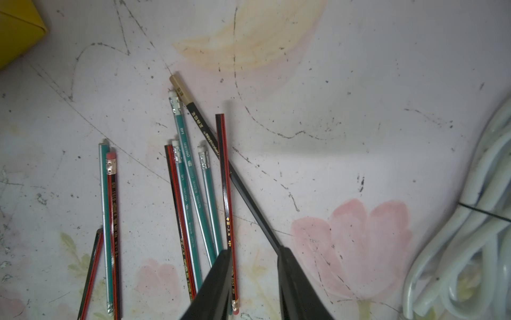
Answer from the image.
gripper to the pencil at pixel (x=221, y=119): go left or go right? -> Left, as far as I can tell.
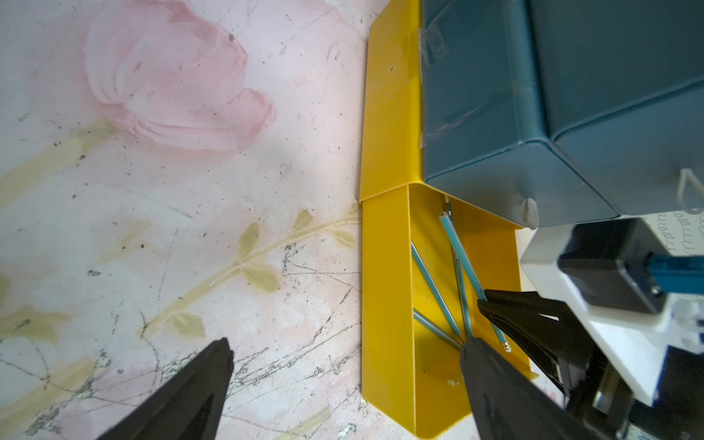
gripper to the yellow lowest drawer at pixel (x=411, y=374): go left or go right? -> Right, as far as I can tell.
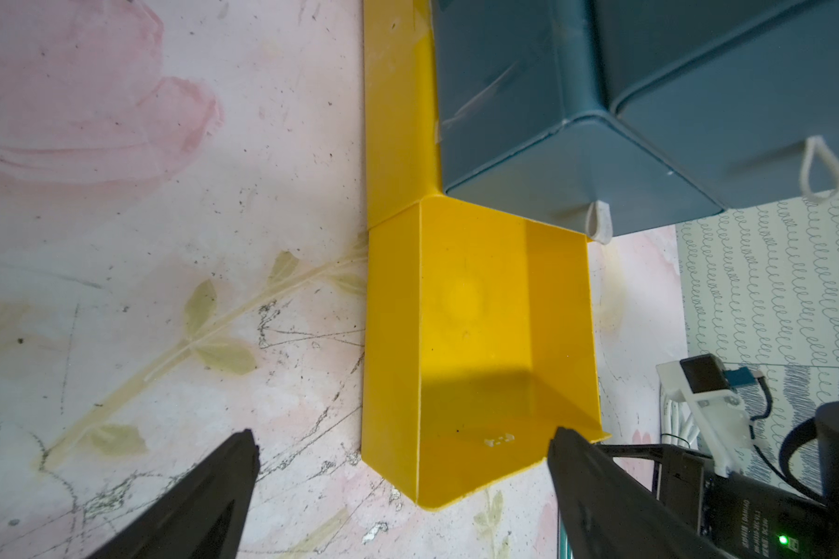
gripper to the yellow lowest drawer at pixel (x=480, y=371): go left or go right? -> Right, as far as I can tell.
